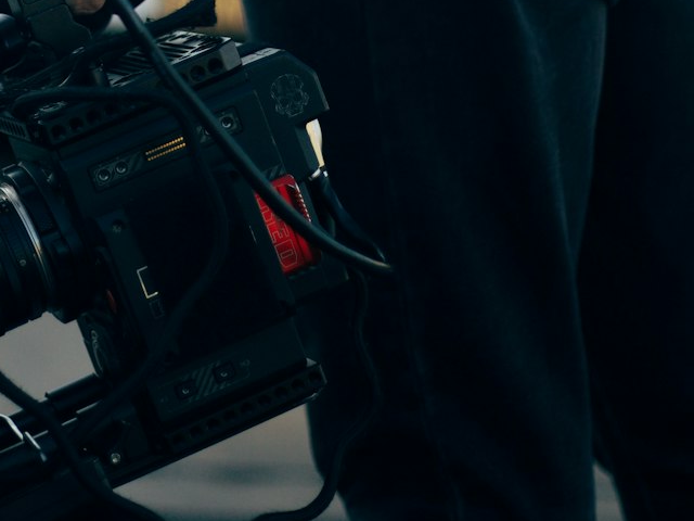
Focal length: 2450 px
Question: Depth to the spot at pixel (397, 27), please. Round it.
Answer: 119 cm

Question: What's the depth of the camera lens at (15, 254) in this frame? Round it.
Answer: 113 cm

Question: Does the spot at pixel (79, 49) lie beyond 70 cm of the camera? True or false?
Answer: true

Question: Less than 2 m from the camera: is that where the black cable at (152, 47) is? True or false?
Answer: true

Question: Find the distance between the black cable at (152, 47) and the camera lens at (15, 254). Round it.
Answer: 13 cm

